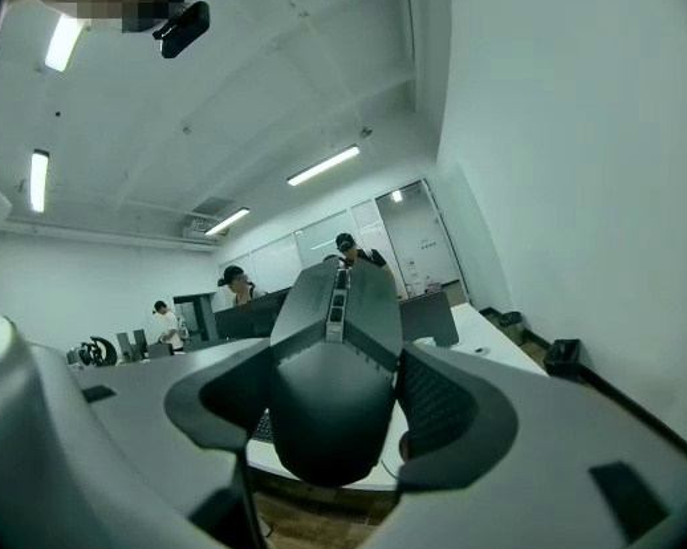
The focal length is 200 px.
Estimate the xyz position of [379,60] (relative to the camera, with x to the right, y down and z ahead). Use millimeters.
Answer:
(463, -2581, 1602)

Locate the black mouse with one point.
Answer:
(322, 401)

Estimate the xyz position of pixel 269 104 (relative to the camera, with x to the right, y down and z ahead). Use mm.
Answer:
(-954, -2143, 1912)

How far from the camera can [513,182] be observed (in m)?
1.11

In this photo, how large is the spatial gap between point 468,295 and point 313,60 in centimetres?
377.1

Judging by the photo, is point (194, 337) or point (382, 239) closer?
point (382, 239)

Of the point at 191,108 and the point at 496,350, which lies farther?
the point at 191,108

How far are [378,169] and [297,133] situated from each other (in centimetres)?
140.9

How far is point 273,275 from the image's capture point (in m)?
3.83

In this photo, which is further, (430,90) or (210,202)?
(210,202)

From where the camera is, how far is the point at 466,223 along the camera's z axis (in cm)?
243.2

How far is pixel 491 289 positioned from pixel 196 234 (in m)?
5.52

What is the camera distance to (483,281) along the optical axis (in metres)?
2.57

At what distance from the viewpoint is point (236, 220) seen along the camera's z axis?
13.309 ft

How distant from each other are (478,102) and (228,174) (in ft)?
11.41

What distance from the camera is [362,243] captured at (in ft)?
10.48

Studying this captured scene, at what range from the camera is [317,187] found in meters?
3.37

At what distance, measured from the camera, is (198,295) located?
13.956 ft
